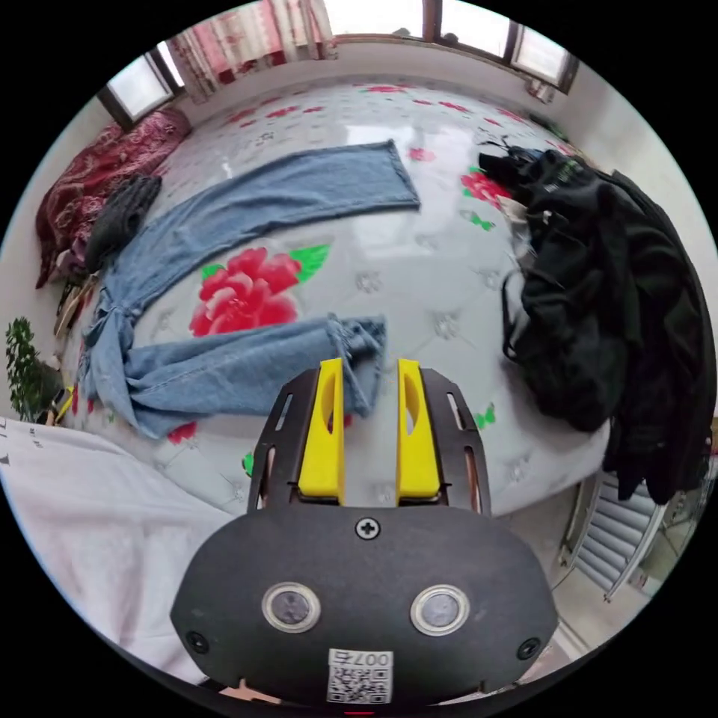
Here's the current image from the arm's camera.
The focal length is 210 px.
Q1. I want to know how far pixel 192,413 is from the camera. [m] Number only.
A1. 0.255

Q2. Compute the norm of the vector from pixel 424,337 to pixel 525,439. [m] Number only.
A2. 0.209

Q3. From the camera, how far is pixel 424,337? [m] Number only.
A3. 0.265

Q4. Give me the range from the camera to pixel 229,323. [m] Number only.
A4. 0.286

